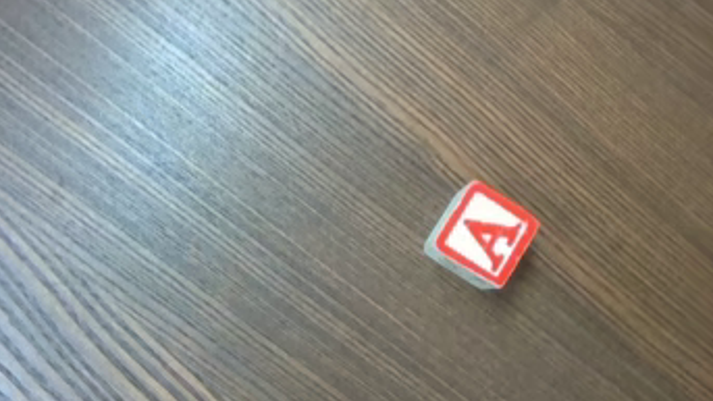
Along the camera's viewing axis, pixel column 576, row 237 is 27.0 centimeters out.
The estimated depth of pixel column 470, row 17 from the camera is 28.3 centimeters.
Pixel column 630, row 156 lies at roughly 27.6 centimeters from the camera.
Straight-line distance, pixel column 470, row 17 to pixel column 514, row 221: 9.6 centimeters.
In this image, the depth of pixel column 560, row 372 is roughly 26.1 centimeters.
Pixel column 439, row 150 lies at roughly 27.3 centimeters from the camera.
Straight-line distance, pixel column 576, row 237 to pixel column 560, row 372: 5.5 centimeters.
